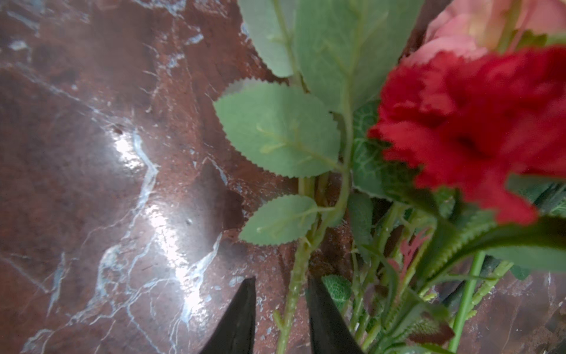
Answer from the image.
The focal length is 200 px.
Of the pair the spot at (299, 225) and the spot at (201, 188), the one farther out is the spot at (201, 188).
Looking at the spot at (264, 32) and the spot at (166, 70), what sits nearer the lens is the spot at (264, 32).
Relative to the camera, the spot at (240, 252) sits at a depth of 115 mm.
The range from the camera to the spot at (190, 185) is 102 mm.
